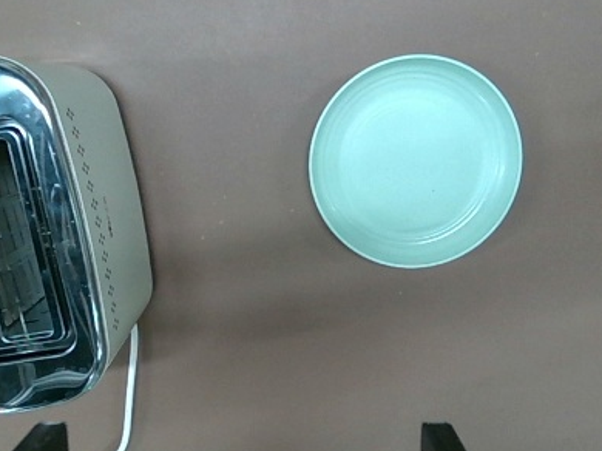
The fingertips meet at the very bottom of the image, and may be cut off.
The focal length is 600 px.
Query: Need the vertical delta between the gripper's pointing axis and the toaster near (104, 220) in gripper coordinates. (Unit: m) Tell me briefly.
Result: Offset is 0.028 m up.
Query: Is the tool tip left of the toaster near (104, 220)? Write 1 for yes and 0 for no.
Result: 0
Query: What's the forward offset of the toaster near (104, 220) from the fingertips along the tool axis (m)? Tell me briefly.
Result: Something like 0.290 m.
